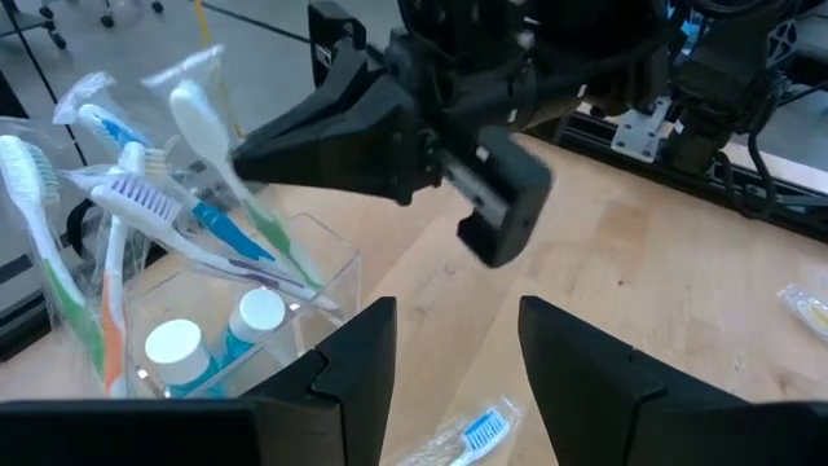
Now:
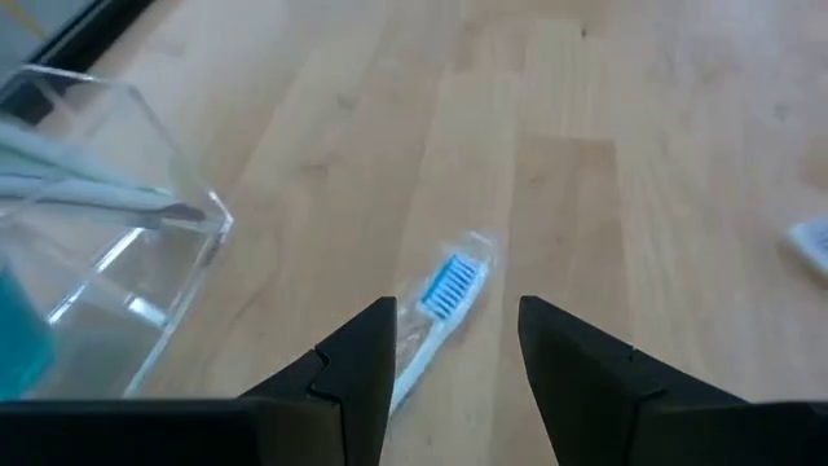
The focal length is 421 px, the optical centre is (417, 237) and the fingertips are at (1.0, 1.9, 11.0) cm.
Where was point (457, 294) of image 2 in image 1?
[487, 437]
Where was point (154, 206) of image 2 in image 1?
[327, 307]
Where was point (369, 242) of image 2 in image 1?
[441, 377]
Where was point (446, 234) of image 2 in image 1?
[490, 393]
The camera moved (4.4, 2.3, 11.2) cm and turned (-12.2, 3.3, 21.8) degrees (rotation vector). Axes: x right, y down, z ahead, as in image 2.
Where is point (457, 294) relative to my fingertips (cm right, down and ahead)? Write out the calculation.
Same point in image 1: (487, 437)
Lens distortion: small
With the camera's turn undone = (487, 437) rotated by (12.2, -3.3, -21.8) degrees = (507, 304)
Disparity in x = 507 - 457 = 50 px
Pixels from centre = 507 - 417 = 90 px
Depth = (focal length * move right - pixels from centre * move ahead) / disparity = (421 * 4.4 - 90 * 11.2) / 50 = (1852.4 - 1008) / 50 = 844.4 / 50 = 16.9 cm
Right of the camera = (x - centre x) * depth / focal length = (457 - 417) * 16.9 / 421 = 1.6 cm
Down from the camera = (y - centre y) * depth / focal length = (294 - 237) * 16.9 / 421 = 2.3 cm
From the fingertips = (right, down, depth) - fingertips = (1.6, 2.3, 16.9) - (1.0, 1.9, 11.0) = (0.6, 0.4, 5.9) cm
If I closed now, would that point be between the fingertips? no
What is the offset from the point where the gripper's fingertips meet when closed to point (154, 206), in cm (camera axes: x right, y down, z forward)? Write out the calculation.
Same point in image 1: (327, 307)
Lens distortion: small
With the camera's turn undone = (327, 307) rotated by (12.2, -3.3, -21.8) degrees = (320, 252)
Disparity in x = 320 - 154 = 166 px
Pixels from centre = 320 - 417 = -97 px
Depth = (focal length * move right - pixels from centre * move ahead) / disparity = (421 * 4.4 - (-97) * 11.2) / 166 = (1852.4 - (-1086.4)) / 166 = 2938.8 / 166 = 17.7 cm
Right of the camera = (x - centre x) * depth / focal length = (154 - 417) * 17.7 / 421 = -11.1 cm
Down from the camera = (y - centre y) * depth / focal length = (206 - 237) * 17.7 / 421 = -1.3 cm
From the fingertips = (right, down, depth) - fingertips = (-11.1, -1.3, 17.7) - (1.0, 1.9, 11.0) = (-12.1, -3.2, 6.7) cm
If I closed now, would that point be between the fingertips? no
